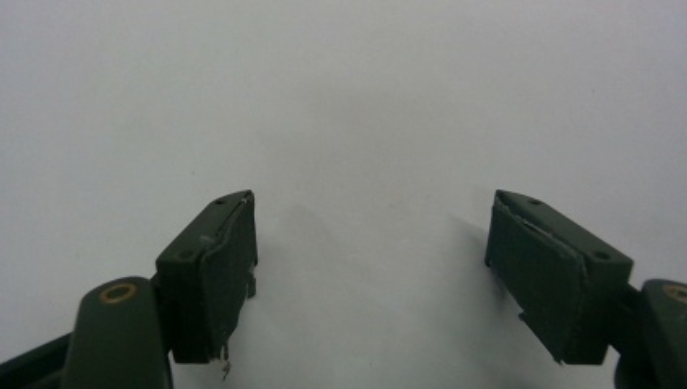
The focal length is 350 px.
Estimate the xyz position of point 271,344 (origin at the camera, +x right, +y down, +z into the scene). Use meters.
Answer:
(-0.020, 0.043, 0.101)

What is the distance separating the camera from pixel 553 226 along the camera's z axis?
0.074 meters

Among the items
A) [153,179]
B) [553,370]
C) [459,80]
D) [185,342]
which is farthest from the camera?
[459,80]

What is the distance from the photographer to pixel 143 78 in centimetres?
14.8

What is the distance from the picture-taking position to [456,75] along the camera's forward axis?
0.149 metres

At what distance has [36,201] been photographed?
0.120 meters

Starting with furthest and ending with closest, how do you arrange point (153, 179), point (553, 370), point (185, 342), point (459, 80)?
1. point (459, 80)
2. point (153, 179)
3. point (553, 370)
4. point (185, 342)

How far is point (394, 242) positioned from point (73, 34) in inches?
6.80

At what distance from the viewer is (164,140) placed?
133 millimetres

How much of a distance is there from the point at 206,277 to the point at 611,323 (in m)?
0.074

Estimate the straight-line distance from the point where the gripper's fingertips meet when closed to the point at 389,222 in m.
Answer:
0.009

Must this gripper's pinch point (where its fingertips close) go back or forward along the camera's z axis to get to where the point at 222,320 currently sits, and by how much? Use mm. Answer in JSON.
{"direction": "back", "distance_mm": 44}

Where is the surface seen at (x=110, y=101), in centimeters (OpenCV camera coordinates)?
(-9.4, -3.8, 14.2)

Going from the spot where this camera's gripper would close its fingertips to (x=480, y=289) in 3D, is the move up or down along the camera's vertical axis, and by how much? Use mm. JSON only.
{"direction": "down", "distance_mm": 23}

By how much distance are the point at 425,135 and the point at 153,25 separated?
0.450 ft

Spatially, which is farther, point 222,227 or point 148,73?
point 148,73

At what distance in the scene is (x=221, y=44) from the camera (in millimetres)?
158

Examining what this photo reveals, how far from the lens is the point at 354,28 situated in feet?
0.536

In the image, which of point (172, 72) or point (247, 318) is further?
point (172, 72)

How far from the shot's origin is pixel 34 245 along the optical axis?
0.371 feet

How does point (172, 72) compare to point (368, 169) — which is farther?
point (172, 72)

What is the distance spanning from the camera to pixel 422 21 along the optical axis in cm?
16.6

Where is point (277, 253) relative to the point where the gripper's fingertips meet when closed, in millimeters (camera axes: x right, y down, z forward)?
(-30, 13, 1)

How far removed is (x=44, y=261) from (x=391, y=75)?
14.1 cm

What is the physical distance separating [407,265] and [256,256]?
1.88 inches

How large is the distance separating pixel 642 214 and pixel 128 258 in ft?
0.560

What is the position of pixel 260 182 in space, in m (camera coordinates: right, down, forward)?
(-0.029, -0.004, 0.125)
